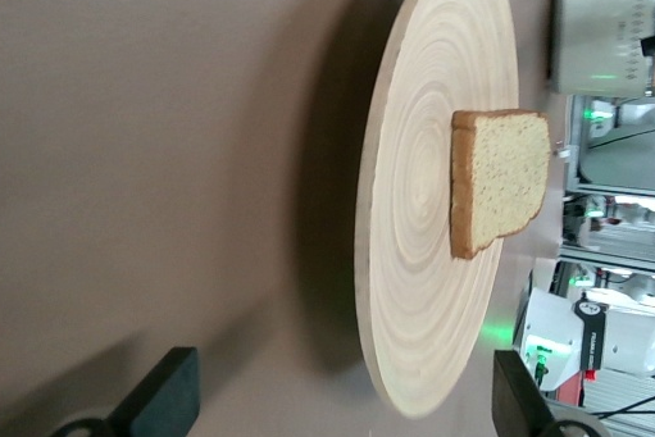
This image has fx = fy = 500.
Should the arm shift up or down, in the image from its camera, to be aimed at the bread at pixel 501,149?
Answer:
up
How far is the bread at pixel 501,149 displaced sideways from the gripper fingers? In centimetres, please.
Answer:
right: 10.5cm
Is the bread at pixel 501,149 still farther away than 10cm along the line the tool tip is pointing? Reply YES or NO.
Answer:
YES
